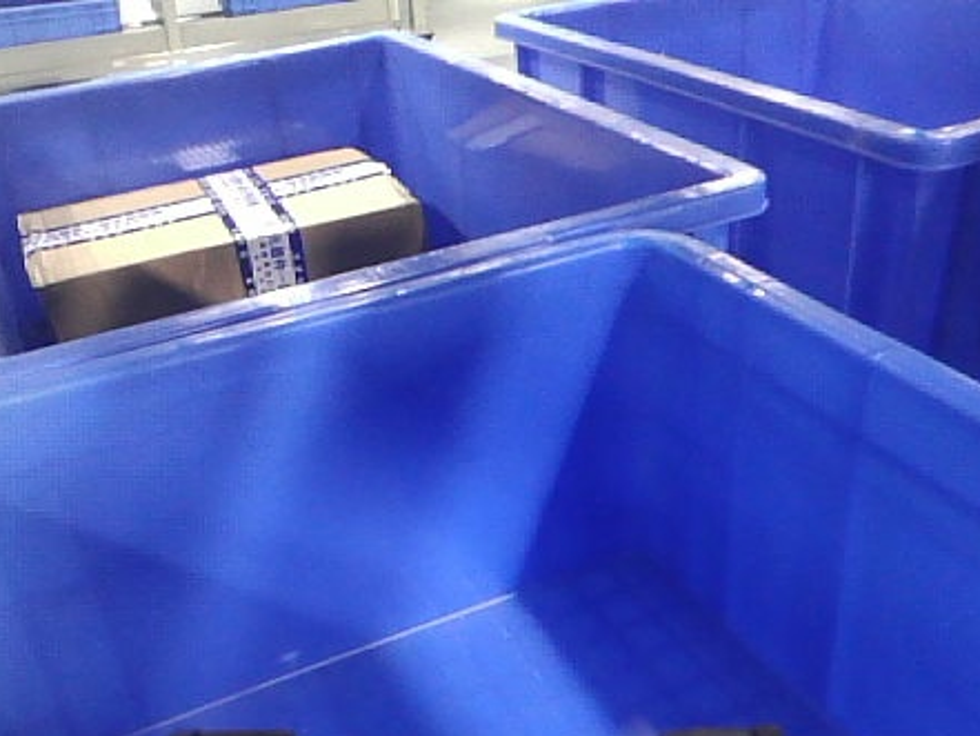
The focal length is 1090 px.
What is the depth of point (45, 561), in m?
0.406
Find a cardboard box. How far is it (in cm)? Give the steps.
Position in the image: (181, 245)
Endpoints: (31, 279), (416, 200)
Apparent size = sqrt((416 - 31)**2 + (279 - 200)**2) = 393 px
Real size ~ 26.3 cm
Depth = focal length * real size / apparent size = 1090 * 26.3 / 393 = 72.9 cm
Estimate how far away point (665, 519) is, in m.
0.496
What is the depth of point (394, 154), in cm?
88.4
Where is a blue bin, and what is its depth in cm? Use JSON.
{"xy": [501, 154], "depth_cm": 70.5}
